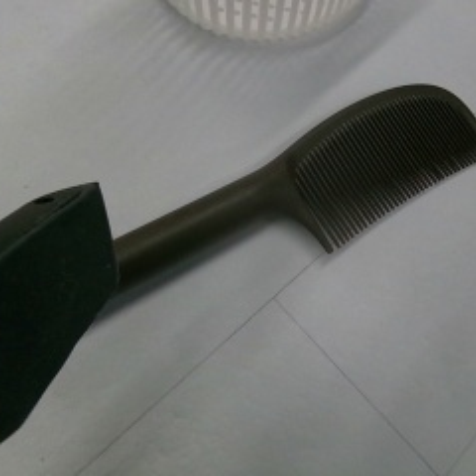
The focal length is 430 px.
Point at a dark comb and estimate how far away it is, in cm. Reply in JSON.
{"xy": [405, 137], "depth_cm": 19.8}
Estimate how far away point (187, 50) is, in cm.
20.1
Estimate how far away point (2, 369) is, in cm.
6.2
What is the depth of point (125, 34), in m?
0.198
